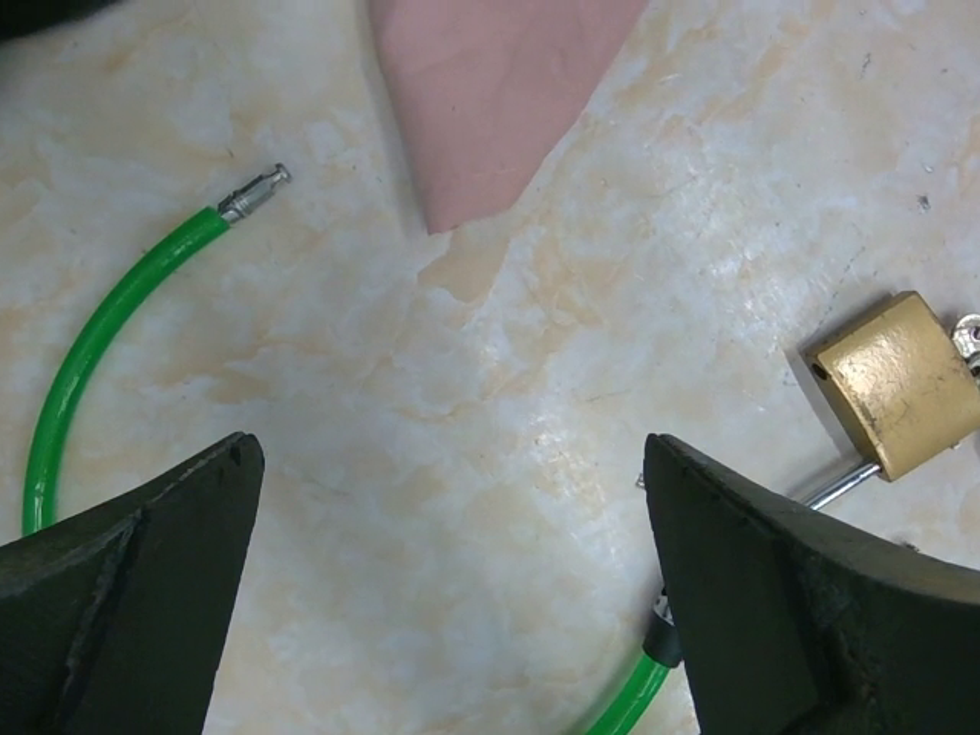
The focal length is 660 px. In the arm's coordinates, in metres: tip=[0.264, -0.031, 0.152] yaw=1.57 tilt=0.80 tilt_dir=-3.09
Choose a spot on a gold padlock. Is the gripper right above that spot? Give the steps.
Gold padlock: at (898, 383)
Going straight down, the gripper lands at: (467, 391)
Offset right in the picture ≈ 0.179 m
Offset up in the picture ≈ 0.005 m
Picture right, in the arm's axes = (cos(yaw), sin(yaw)) = (cos(1.57), sin(1.57)) = (0.001, 1.000)
Picture up, in the arm's axes = (-sin(yaw), cos(yaw)) = (-1.000, 0.001)
Move = offset right · picture right + offset up · picture up = 0.179 · (0.001, 1.000) + 0.005 · (-1.000, 0.001) = (-0.005, 0.179) m
Goal = tip + move = (0.264, -0.031) + (-0.005, 0.179) = (0.259, 0.148) m
Distance to move = √((-0.005)² + 0.179²) = 0.179 m
Lined up (within 0.02 m)? 0.179 ≥ 0.02, so no
